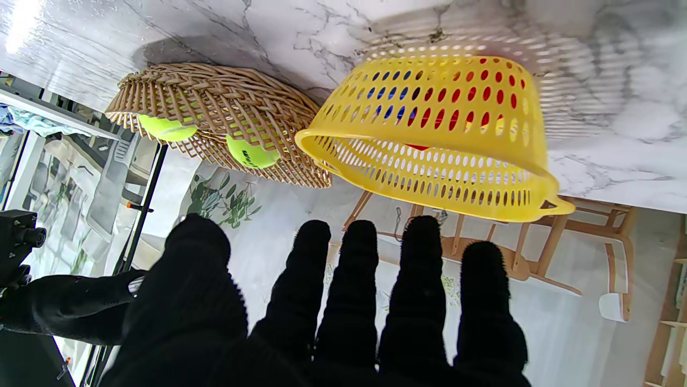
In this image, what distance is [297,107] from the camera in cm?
27.6

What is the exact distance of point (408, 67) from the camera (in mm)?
172

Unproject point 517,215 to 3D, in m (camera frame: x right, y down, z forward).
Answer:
(0.145, 0.008, 0.236)

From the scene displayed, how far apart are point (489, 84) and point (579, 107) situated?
8.9 centimetres

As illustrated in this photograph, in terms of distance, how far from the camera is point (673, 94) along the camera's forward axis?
0.496 ft

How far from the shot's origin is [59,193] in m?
2.048

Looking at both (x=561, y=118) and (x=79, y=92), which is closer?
(x=561, y=118)

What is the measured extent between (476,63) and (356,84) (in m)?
0.068

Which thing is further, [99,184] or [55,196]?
[55,196]

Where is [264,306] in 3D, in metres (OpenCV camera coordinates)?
(-0.197, 0.271, 0.792)

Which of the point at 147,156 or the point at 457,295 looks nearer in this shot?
the point at 457,295

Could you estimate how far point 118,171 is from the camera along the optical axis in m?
1.557

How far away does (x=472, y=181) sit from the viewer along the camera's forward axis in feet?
0.880

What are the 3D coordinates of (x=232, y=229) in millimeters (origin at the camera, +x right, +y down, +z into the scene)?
(-338, 76, 945)

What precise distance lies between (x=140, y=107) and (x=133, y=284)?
0.170 metres

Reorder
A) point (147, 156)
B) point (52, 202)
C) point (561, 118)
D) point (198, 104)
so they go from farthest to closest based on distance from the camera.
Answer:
point (52, 202), point (147, 156), point (198, 104), point (561, 118)

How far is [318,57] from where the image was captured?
22.3 cm

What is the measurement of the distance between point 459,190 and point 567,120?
9.7 centimetres

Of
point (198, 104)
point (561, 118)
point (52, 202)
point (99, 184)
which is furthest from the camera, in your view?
point (52, 202)

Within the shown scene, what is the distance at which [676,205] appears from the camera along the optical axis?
0.905ft

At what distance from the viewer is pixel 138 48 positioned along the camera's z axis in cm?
30.5

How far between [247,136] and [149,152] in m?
1.407

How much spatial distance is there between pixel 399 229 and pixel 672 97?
0.573 meters
